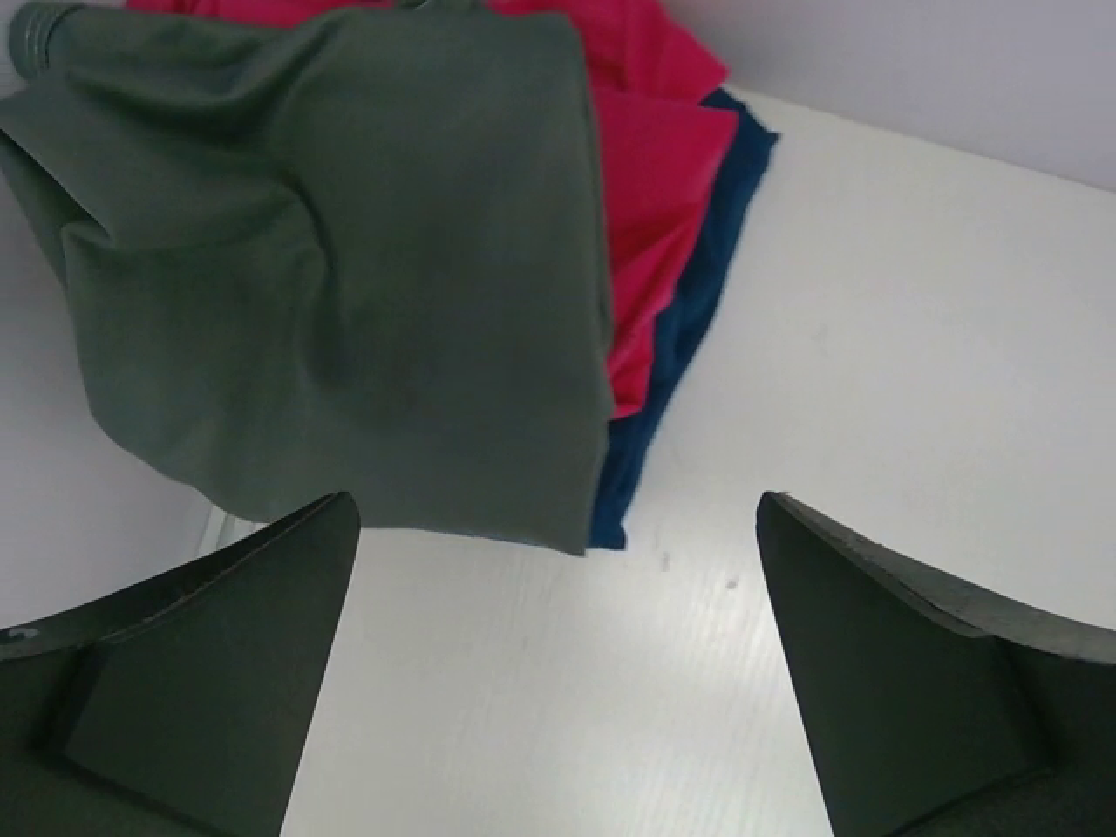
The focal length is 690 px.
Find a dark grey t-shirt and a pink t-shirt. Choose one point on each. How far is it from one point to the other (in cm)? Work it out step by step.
Dark grey t-shirt: at (349, 262), depth ≈ 24.9 cm
Pink t-shirt: at (660, 149), depth ≈ 26.1 cm
Offset across the image ≈ 12.5 cm
Depth offset = 26.1 − 24.9 = 1.2 cm
Straight-line distance = √(offset across the image² + depth offset²) = √(12.5² + 1.2²) = 12.6 cm
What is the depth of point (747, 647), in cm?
34.1
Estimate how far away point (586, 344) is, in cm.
23.5
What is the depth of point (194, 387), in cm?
25.1
